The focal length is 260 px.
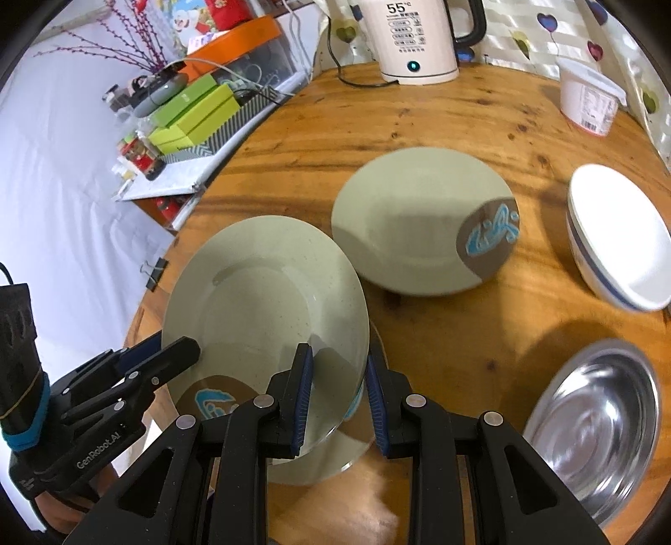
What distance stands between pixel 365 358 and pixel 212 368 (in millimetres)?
99

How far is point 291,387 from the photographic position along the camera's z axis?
0.283 feet

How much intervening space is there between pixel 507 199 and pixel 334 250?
0.471ft

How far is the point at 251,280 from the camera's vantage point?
0.155m

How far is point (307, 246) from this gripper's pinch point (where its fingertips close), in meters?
0.061

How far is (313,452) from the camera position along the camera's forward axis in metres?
0.142

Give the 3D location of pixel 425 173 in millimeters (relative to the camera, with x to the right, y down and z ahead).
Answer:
(80, -98, 203)

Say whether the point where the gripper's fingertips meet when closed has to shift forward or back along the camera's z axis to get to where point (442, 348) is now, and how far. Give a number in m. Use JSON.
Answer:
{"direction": "forward", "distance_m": 0.024}

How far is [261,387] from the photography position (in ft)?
0.431

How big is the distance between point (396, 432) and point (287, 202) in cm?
24.8

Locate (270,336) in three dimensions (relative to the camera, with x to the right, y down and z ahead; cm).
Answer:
(-3.6, 3.0, 14.0)

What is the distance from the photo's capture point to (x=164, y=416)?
20.3 cm

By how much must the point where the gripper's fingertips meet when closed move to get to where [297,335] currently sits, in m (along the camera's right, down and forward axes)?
(-0.021, -0.009, 0.006)

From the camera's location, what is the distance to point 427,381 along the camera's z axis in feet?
0.484

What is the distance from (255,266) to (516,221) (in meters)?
0.183

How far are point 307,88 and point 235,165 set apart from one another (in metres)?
0.269

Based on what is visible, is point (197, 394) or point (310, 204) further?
point (310, 204)

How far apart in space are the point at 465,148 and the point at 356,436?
27.7 centimetres

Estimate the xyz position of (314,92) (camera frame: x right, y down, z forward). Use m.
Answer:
(-0.041, -0.379, 0.407)

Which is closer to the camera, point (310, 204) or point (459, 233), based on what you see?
point (459, 233)

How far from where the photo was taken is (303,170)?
0.926ft

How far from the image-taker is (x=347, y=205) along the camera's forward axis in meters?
0.210

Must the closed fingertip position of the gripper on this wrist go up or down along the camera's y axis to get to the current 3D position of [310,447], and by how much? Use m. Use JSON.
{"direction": "down", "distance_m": 0.041}

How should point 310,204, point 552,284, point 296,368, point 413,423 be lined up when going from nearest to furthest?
point 413,423, point 296,368, point 552,284, point 310,204

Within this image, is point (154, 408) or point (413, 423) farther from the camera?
point (154, 408)

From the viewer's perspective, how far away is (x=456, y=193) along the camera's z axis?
0.186 meters

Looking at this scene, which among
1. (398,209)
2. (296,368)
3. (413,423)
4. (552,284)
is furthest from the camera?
(398,209)
